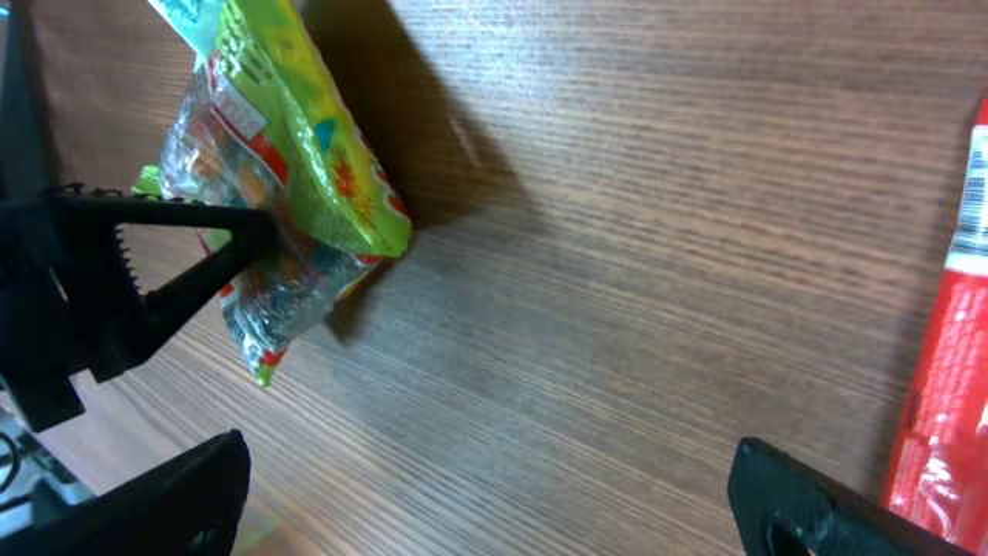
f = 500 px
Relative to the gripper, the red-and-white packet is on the right.
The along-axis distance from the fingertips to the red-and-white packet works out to 25mm.
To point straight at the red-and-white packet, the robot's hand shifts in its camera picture down.
